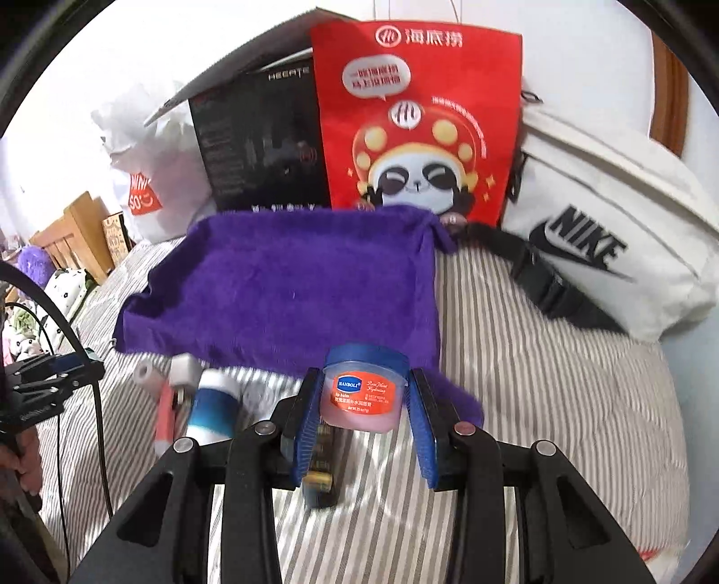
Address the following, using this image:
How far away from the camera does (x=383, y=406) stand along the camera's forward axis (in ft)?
0.347

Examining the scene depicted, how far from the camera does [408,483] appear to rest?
0.514 feet

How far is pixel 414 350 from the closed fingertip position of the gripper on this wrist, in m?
0.072

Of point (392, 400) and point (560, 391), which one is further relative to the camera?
point (560, 391)

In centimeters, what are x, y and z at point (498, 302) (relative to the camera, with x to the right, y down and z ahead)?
(13.9, -0.3, 26.4)

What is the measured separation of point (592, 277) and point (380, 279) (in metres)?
0.239

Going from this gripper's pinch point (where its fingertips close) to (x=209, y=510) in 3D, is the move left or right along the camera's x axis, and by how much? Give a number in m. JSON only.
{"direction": "left", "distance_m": 0.045}

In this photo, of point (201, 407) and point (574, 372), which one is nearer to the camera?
point (201, 407)

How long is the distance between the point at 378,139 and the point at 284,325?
9.06 inches

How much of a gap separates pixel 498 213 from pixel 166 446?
43.6 cm

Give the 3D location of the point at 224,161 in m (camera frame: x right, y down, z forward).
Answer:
(-0.214, -0.218, 0.339)

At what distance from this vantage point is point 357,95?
0.243 m

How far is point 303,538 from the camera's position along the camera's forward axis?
131mm

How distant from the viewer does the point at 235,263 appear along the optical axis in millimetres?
326

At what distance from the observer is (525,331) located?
236mm

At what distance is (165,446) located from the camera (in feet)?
0.530

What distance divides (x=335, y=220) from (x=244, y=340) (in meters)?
0.194

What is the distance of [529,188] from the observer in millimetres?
262

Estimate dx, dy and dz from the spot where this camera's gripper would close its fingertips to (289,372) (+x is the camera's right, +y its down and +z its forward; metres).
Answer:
(-0.061, 0.017, 0.078)

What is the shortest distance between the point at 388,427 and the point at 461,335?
156 millimetres

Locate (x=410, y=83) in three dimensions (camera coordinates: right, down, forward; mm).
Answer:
(49, -237, 223)

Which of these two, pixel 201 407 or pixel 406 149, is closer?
pixel 201 407

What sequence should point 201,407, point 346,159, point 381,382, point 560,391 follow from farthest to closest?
1. point 346,159
2. point 560,391
3. point 201,407
4. point 381,382

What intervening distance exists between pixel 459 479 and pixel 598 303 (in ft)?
0.945

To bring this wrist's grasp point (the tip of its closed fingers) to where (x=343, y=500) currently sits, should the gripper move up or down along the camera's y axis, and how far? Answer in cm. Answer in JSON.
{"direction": "down", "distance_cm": 9.4}

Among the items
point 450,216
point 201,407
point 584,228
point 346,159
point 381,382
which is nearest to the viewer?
point 381,382

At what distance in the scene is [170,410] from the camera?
18.7 cm
